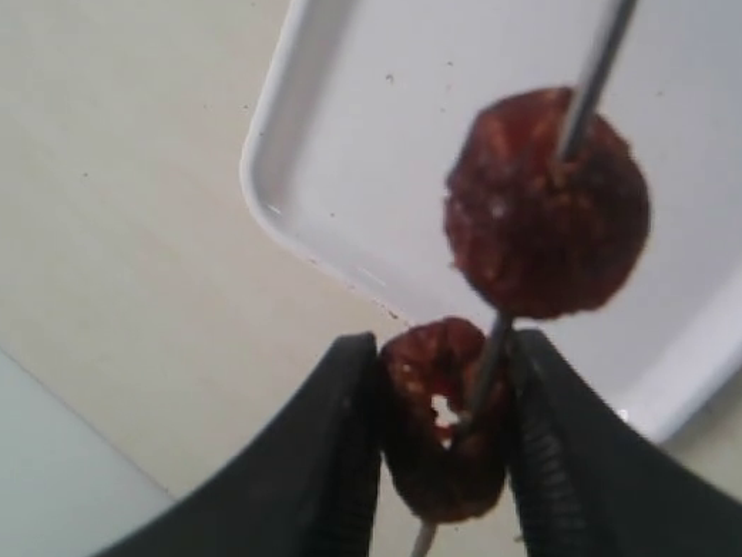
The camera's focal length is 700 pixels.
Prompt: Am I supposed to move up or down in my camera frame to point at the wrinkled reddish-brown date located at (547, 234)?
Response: up

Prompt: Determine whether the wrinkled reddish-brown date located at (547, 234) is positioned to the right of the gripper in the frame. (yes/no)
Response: yes

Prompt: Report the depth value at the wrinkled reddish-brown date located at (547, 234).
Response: 84 mm

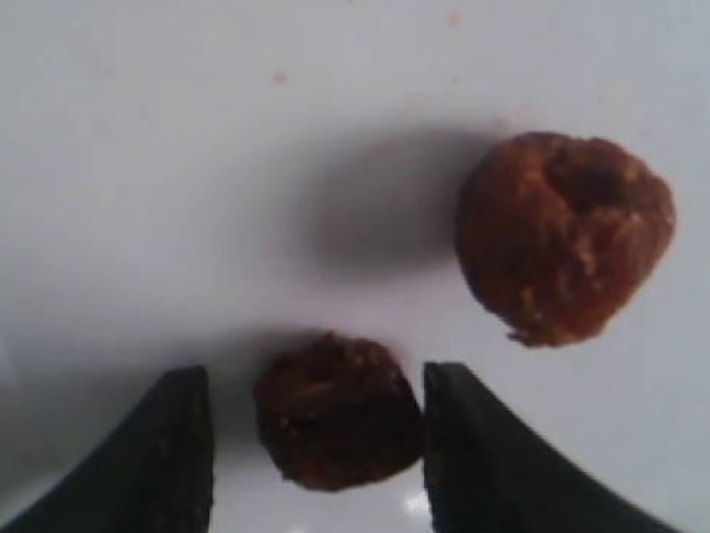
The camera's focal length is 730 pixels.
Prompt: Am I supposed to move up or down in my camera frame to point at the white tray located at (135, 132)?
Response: up

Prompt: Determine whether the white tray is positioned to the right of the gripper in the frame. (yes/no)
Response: no

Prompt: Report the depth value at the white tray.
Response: 100 mm

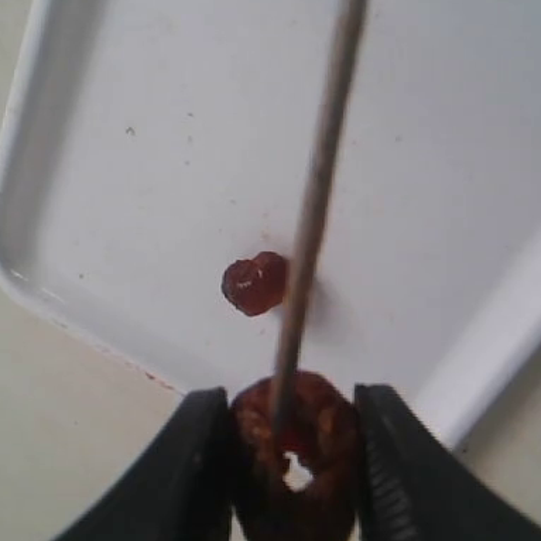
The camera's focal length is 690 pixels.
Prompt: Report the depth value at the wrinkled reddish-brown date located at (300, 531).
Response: 102 mm

